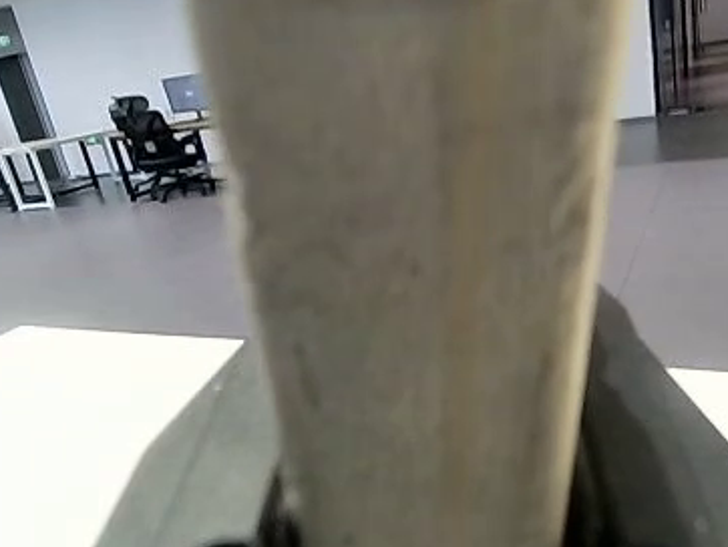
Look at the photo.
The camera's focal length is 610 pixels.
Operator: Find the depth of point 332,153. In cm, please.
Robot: 5.3 cm
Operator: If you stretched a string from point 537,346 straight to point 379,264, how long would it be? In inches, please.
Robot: 0.6 in
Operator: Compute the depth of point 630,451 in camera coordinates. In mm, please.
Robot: 58 mm
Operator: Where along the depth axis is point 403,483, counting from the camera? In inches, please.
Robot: 2.3 in
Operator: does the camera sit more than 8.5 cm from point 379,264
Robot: nope
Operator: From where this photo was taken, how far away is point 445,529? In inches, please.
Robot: 2.3 in
